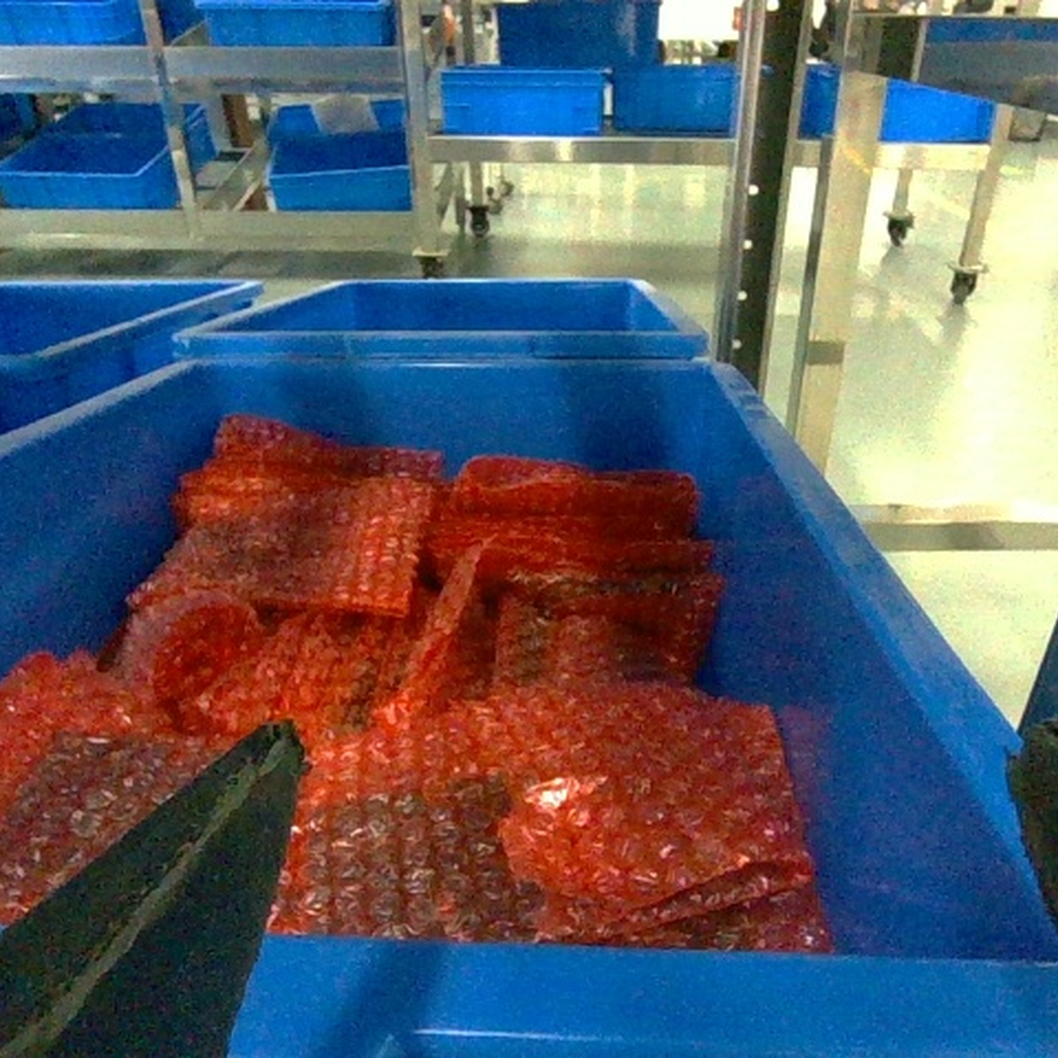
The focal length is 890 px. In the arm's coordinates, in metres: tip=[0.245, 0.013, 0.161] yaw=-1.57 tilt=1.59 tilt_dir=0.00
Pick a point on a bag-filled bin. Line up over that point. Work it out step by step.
Bag-filled bin: pixel (730, 1001)
Going straight down, the gripper lands at: (631, 998)
Gap right in the picture ~ 0.014 m
Gap up in the picture ~ 0.000 m
Picture right, in the arm's axes = (cos(yaw), sin(yaw)) = (cos(-1.57), sin(-1.57)) = (0.001, -1.000)
Picture up, in the arm's axes = (-sin(yaw), cos(yaw)) = (1.000, 0.001)
Move = gap right * picture right + gap up * picture up = 0.014 * (0.001, -1.000) + 0.000 * (1.000, 0.001) = (0.000, -0.014) m
New position = tip + move = (0.245, 0.013) + (0.000, -0.014) = (0.245, -0.001) m
Distance to move = sqrt(0.000**2 + (-0.014)**2) = 0.014 m
Already lined up (within 0.02 m)? 0.014 < 0.02, so yes
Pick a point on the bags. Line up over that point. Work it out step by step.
Bags: pixel (419, 706)
Going straight down, the gripper lands at: (631, 998)
Gap right in the picture ~ -0.067 m
Gap up in the picture ~ 0.179 m
Picture right, in the arm's axes = (cos(yaw), sin(yaw)) = (cos(-1.57), sin(-1.57)) = (0.001, -1.000)
Picture up, in the arm's axes = (-sin(yaw), cos(yaw)) = (1.000, 0.001)
Move = gap right * picture right + gap up * picture up = -0.067 * (0.001, -1.000) + 0.179 * (1.000, 0.001) = (0.179, 0.067) m
New position = tip + move = (0.245, 0.013) + (0.179, 0.067) = (0.424, 0.080) m
Distance to move = sqrt(0.179**2 + 0.067**2) = 0.191 m
Already lined up (within 0.02 m)? 0.191 >= 0.02, so no
